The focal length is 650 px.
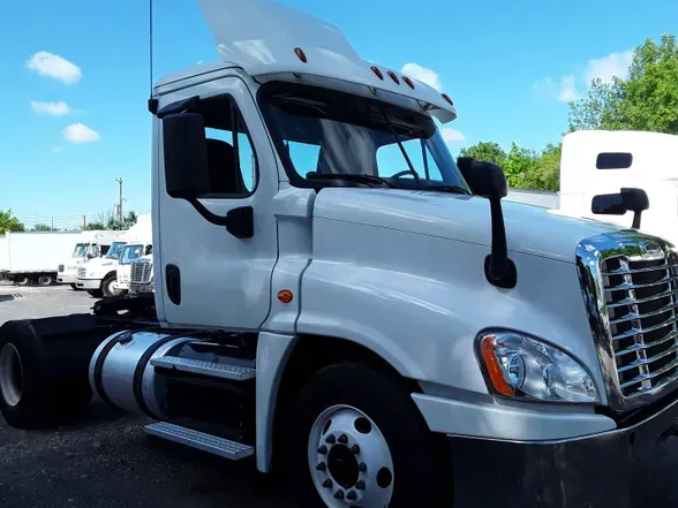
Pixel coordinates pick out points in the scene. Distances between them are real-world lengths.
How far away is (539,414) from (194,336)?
8.73 feet

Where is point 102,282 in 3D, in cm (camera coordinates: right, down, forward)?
(-902, 110, 2479)

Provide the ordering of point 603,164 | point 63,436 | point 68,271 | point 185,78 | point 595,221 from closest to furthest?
1. point 595,221
2. point 185,78
3. point 63,436
4. point 603,164
5. point 68,271

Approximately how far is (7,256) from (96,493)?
122ft

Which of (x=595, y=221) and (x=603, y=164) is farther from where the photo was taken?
(x=603, y=164)

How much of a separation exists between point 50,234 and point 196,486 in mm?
36656

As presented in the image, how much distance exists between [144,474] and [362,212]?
8.98 ft

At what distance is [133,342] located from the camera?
5.05m

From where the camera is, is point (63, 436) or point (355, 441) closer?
point (355, 441)

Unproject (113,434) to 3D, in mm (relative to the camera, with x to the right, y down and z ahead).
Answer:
(-1996, 1603, 5735)

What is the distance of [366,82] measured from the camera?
411 centimetres

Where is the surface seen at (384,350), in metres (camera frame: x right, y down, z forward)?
(0.21, 0.45, 3.03)

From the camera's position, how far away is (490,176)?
2.78 meters

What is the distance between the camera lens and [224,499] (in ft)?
13.8

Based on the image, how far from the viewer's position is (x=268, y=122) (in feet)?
12.6

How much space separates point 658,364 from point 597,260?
0.76m

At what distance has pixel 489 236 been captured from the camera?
9.91 feet

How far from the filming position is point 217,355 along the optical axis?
4.11 m

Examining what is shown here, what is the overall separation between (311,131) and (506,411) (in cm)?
205

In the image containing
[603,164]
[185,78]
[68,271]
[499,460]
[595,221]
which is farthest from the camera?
[68,271]

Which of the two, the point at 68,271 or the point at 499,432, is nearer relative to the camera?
the point at 499,432

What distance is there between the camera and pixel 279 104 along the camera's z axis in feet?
12.8

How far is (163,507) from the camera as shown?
4102 mm
